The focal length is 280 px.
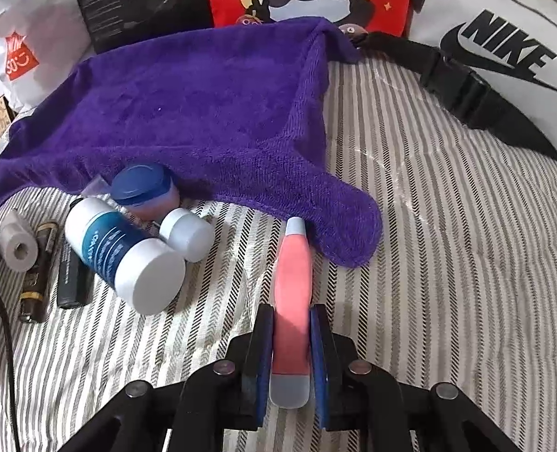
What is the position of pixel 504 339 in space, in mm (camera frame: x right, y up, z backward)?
(120, -59, -106)

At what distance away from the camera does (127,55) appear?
0.280m

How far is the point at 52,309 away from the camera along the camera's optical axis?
137 mm

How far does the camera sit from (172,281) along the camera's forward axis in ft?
0.428

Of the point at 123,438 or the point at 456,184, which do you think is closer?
the point at 123,438

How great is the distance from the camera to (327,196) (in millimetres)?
126

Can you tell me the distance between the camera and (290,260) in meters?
0.127

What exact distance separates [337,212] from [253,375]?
0.082m

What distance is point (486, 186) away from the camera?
160 millimetres

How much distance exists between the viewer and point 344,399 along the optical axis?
6.4cm

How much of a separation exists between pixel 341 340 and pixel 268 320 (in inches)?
1.13

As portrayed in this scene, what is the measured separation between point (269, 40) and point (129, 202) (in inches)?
8.74

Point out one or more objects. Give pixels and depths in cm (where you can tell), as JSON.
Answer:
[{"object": "blue-lidded jar", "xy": [145, 190], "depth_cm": 13.8}, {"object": "dark flat stick", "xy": [71, 277], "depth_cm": 13.7}, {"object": "white Nike bag", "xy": [530, 66]}, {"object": "pink pen-shaped tube", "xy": [292, 292], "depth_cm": 11.9}, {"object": "blue label", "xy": [120, 251], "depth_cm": 11.5}, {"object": "grey roll", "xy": [15, 245]}]

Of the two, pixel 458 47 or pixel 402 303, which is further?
pixel 458 47

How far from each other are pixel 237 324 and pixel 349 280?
5.9 cm

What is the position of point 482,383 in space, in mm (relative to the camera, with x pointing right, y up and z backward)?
(100, -77, -97)

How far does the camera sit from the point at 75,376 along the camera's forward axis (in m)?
0.114
